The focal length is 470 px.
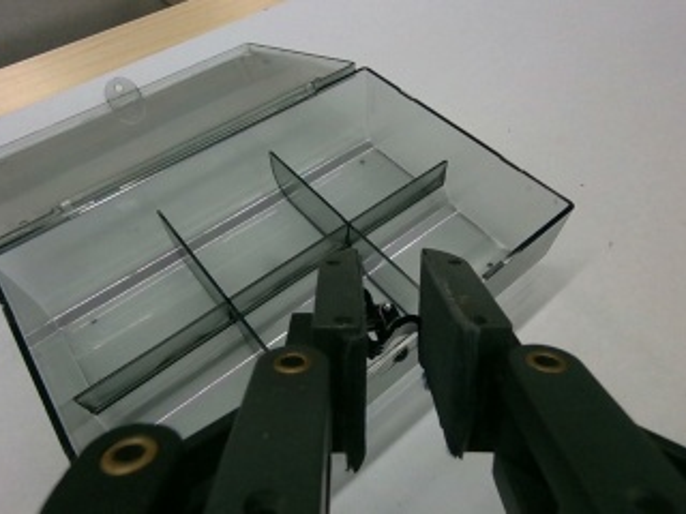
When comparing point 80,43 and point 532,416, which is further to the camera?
point 80,43

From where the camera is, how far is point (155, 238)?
0.739ft

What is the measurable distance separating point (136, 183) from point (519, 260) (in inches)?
6.19

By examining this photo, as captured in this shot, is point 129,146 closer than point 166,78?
Yes

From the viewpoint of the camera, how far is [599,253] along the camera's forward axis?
0.714 ft

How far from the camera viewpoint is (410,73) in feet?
1.01

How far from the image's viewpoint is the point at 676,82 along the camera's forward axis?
30.3cm

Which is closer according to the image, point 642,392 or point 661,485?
point 661,485

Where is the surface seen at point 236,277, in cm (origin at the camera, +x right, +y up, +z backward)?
(-4.8, -0.9, -21.1)

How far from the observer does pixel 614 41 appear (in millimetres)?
333

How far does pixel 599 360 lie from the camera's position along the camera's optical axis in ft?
0.61

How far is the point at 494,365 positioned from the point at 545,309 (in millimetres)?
140

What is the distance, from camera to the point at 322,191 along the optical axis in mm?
242

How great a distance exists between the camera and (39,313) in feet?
0.62

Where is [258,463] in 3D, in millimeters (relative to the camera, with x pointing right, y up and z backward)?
(-10, -23, -52)

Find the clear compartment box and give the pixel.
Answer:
(219,230)

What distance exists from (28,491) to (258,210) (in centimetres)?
14.4

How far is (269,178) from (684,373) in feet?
0.68
